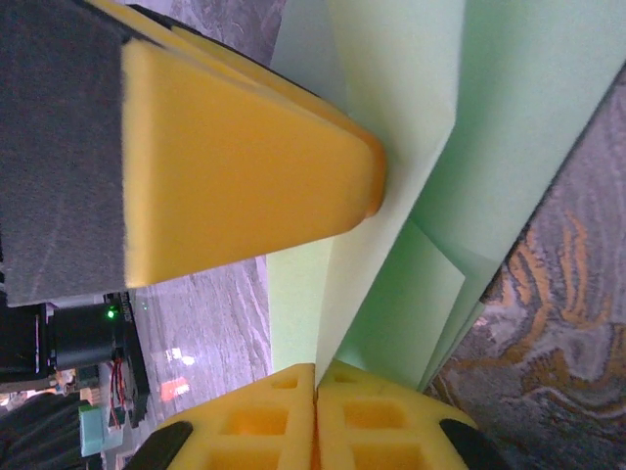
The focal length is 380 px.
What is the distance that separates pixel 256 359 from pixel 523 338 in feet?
0.346

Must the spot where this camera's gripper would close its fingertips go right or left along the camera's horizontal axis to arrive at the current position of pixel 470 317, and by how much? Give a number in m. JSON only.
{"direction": "right", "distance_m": 0.028}

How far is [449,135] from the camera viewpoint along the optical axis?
6.9cm

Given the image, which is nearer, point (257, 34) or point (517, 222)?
point (517, 222)

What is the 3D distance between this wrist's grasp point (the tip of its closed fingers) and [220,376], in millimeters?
103

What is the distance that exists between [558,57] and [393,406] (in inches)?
2.49

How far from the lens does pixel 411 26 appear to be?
0.075 metres

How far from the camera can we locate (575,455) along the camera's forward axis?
0.056m

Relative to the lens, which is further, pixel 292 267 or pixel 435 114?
pixel 292 267

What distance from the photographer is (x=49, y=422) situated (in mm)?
2040

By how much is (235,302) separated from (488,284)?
116mm

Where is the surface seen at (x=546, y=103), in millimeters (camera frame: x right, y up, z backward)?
(35, 20, -57)

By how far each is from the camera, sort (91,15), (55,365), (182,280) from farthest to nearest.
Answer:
(55,365), (182,280), (91,15)

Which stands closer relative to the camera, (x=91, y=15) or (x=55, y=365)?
(x=91, y=15)

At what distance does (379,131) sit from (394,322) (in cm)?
4.1

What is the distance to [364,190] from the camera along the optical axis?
6.5 centimetres

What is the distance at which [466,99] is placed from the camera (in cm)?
6.6

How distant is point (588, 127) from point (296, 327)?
0.294 ft

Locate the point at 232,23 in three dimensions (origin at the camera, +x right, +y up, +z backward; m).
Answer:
(-0.033, 0.085, -0.153)

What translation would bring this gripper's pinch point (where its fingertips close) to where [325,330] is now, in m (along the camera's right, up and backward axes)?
(0.002, 0.010, -0.010)

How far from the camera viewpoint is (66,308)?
37.5 cm

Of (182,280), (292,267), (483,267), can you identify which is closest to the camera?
(483,267)

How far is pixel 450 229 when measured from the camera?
7.2 cm

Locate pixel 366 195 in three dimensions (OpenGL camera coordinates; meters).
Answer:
(0.009, 0.007, -0.066)

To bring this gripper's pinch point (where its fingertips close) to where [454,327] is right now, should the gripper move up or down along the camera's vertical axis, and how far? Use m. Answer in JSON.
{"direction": "up", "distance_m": 0.018}

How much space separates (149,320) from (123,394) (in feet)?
0.430

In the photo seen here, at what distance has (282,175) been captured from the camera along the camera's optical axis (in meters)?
0.059
